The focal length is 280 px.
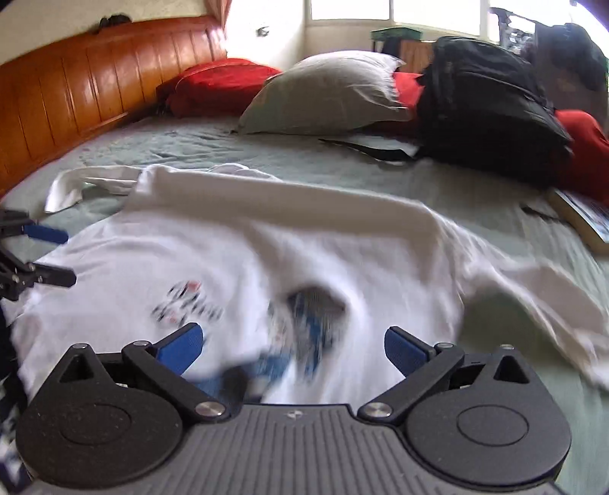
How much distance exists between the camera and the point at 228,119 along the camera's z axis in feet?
2.727

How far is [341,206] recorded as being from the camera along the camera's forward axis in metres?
0.293

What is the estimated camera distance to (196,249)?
292 millimetres

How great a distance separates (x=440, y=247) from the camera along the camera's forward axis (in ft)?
0.813

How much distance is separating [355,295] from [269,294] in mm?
72

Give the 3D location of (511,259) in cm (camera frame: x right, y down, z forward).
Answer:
(23.5, -0.2, 24.2)

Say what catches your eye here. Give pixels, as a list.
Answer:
- wooden headboard [69, 99]

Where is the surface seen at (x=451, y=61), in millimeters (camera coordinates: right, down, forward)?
(331, -420, 416)

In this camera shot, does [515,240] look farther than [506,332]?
Yes

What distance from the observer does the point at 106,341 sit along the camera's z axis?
0.657 feet

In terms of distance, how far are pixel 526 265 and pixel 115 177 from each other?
663 mm

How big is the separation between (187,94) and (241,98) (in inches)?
11.09

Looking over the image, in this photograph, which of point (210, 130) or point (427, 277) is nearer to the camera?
point (427, 277)

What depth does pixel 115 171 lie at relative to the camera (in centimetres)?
46.8

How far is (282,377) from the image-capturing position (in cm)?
18.1

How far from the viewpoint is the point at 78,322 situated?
0.702ft

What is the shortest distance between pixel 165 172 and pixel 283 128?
1.219 ft

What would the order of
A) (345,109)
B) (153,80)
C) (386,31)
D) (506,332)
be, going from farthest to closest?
(386,31)
(153,80)
(345,109)
(506,332)
